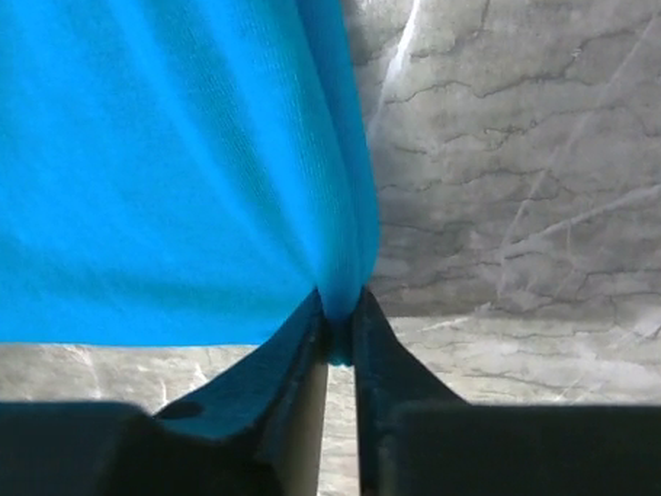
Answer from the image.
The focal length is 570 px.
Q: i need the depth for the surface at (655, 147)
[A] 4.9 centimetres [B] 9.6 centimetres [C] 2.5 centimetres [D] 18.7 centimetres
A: [B]
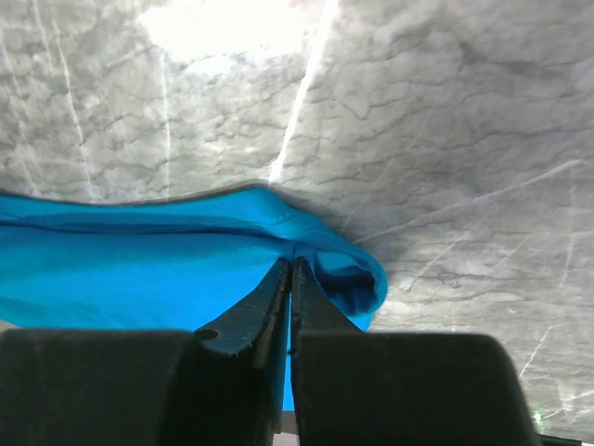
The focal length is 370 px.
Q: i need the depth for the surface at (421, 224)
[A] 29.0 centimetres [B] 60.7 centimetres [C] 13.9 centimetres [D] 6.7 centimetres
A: [C]
